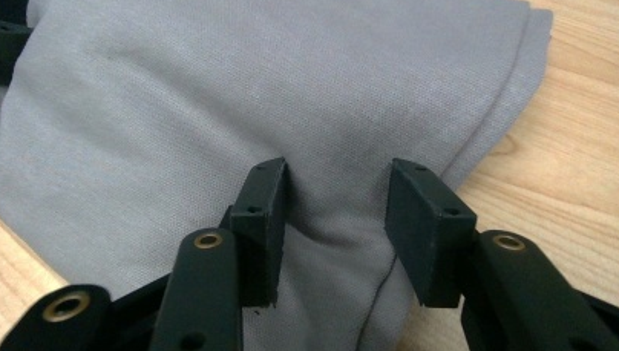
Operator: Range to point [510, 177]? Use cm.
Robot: 12.1cm
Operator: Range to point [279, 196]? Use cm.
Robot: 8.6cm
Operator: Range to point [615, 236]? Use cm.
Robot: 10.9cm
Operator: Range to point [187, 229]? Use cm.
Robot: 9.6cm
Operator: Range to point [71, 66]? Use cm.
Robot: 11.2cm
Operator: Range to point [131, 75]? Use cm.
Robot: 10.8cm
